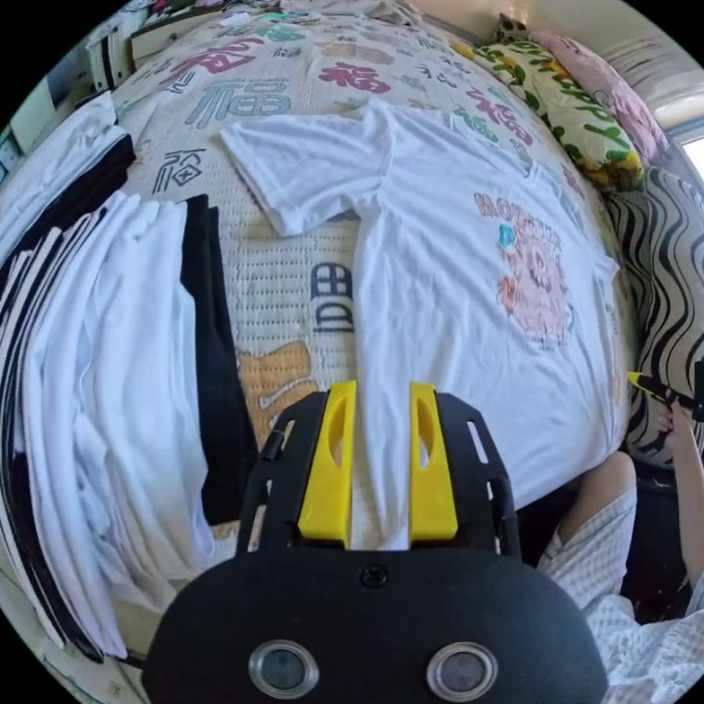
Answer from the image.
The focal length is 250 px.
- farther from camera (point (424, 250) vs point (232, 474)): Point (424, 250)
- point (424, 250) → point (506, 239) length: 0.14 meters
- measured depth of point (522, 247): 0.28 meters
